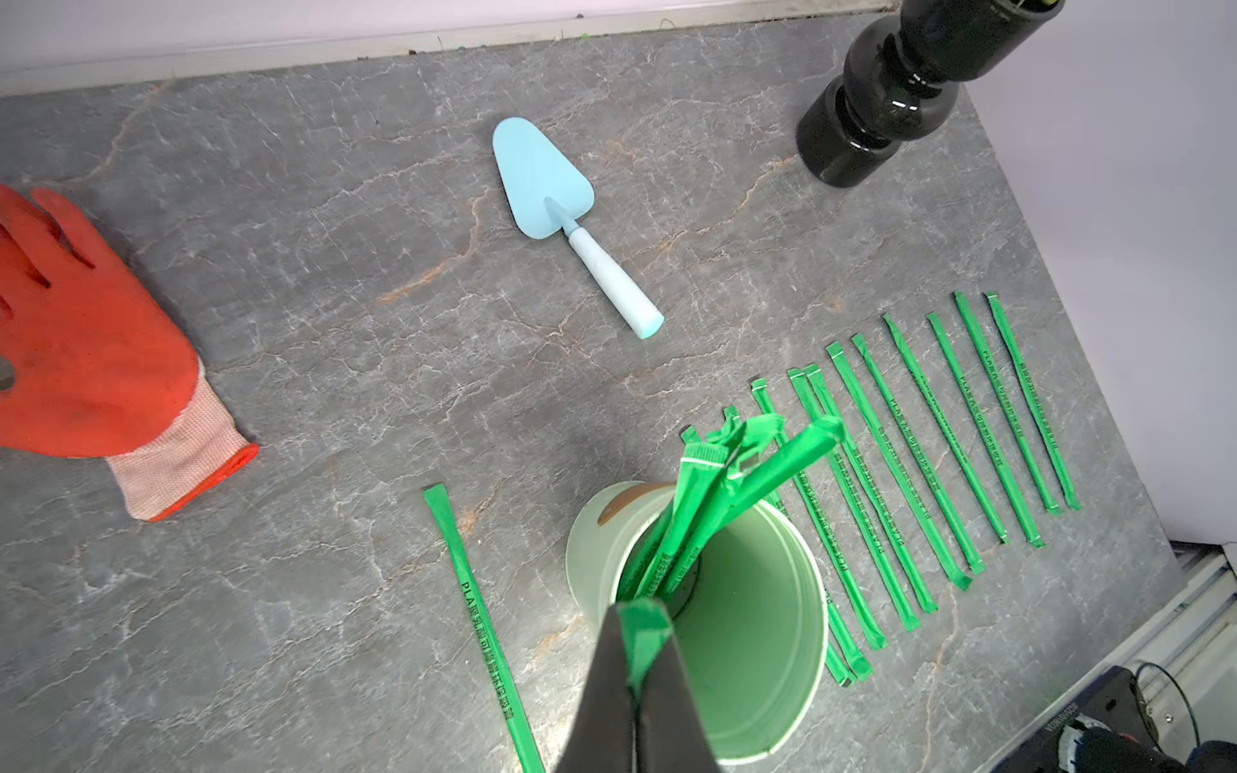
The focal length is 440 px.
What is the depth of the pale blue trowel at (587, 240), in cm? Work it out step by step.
Real size ≈ 19.4 cm
Opposite edges: (492, 141), (664, 319)
Size in pixels = sqrt((664 - 492)^2 + (319 - 141)^2) = 248 px
Depth = focal length * real size / size in pixels = 440 * 19.4 / 248 = 34.4 cm
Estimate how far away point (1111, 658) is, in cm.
43.2
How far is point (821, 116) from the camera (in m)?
0.423
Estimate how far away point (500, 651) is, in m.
0.302
